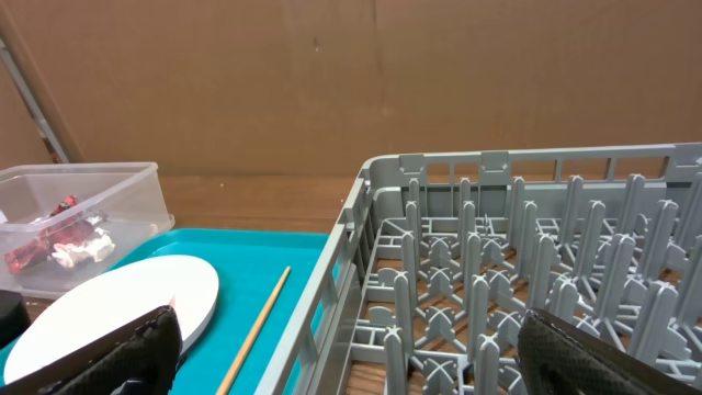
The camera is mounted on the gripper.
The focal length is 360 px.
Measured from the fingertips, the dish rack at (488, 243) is 30.6 cm away.
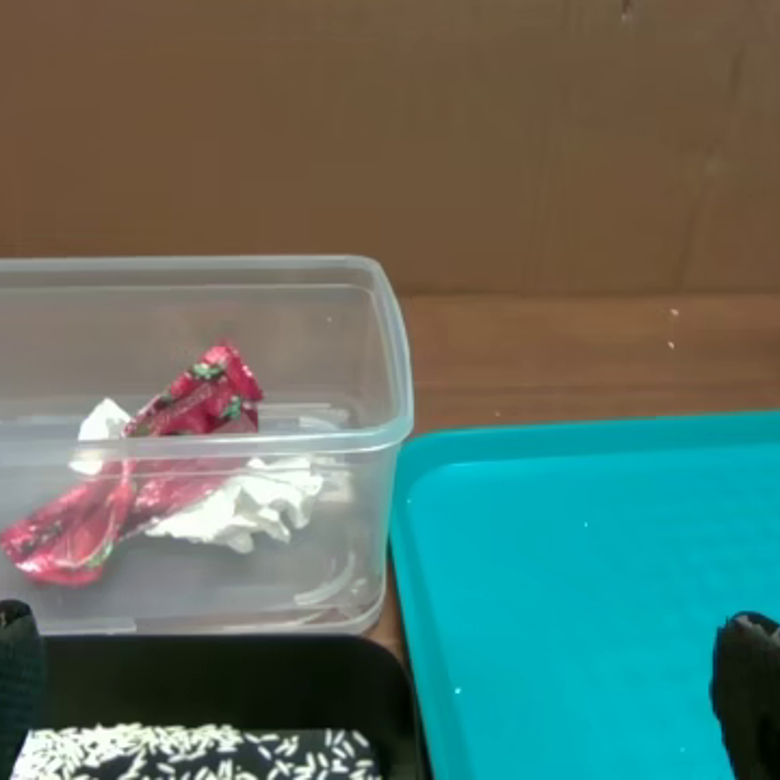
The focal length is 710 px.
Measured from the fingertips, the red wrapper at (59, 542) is 21.7 cm away.
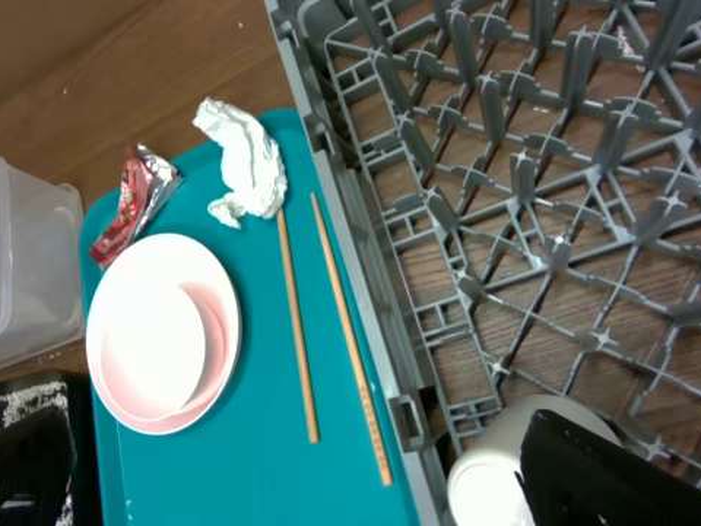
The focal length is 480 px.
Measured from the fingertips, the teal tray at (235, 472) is 34.9 cm away.
